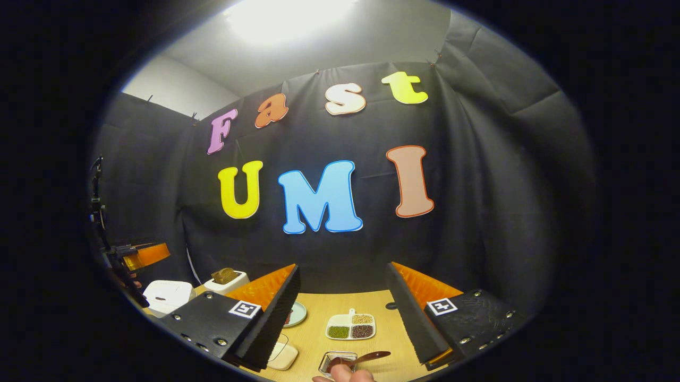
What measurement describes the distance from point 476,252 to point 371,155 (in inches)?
24.53

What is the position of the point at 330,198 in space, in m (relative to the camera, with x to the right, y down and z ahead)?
(-0.036, 0.018, 0.654)

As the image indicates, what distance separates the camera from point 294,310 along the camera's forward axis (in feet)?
1.702

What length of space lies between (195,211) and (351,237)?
3.266ft

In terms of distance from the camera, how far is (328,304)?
1.874ft

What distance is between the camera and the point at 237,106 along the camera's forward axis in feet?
2.726

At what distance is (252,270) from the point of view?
0.719m

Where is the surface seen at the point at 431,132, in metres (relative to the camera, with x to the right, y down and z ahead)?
(0.377, -0.291, 0.587)

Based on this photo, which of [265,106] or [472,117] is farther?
[265,106]

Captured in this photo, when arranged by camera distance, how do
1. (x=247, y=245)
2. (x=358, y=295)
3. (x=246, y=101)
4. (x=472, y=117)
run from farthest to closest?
1. (x=246, y=101)
2. (x=247, y=245)
3. (x=358, y=295)
4. (x=472, y=117)

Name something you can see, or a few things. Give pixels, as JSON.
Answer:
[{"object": "small clear container", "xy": [337, 362]}, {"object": "white holder", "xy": [237, 284]}, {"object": "dark spoon-like utensil", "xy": [366, 358]}, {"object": "white rice cooker", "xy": [168, 295]}]

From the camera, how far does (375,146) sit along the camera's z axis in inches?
24.81

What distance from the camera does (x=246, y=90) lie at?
5.698 ft

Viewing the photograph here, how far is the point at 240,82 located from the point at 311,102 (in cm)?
186.7

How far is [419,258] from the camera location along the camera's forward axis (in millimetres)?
606

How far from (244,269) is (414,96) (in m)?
1.294

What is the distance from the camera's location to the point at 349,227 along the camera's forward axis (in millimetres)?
636
